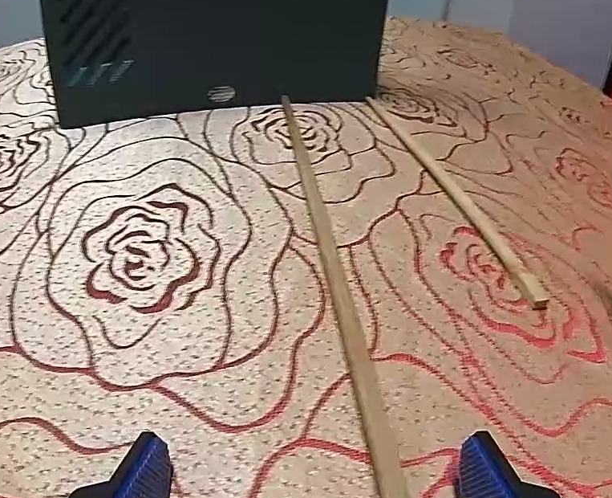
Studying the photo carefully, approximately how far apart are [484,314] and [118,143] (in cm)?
20.7

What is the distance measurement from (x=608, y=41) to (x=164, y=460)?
1.23m

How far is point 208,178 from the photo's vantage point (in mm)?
230

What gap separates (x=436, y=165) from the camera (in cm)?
25.1

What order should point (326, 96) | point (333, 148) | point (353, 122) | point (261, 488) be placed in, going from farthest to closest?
point (326, 96) → point (353, 122) → point (333, 148) → point (261, 488)

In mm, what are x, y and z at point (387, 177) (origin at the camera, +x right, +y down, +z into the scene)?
(40, -36, 242)

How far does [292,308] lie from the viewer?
0.544 ft

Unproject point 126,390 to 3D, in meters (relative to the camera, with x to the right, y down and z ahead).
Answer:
(-0.053, 0.040, 0.134)

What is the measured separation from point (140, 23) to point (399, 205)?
0.18 m

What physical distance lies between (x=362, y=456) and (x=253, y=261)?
0.09m

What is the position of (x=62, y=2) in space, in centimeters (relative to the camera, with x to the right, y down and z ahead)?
(-13.4, -14.2, 22.9)

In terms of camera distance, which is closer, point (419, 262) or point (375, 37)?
point (419, 262)

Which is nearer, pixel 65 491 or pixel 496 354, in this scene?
pixel 65 491

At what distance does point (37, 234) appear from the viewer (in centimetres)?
19.3

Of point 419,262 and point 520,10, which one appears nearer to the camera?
point 419,262

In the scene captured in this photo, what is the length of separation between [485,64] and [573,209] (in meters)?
0.27

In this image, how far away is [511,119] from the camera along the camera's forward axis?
333 millimetres

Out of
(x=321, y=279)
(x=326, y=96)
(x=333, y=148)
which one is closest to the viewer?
(x=321, y=279)

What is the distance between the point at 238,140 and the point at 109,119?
0.09 metres

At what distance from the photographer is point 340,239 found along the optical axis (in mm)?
198

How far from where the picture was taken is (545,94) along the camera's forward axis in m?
0.41

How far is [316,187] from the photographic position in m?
0.23

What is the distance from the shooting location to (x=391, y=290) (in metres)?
0.18
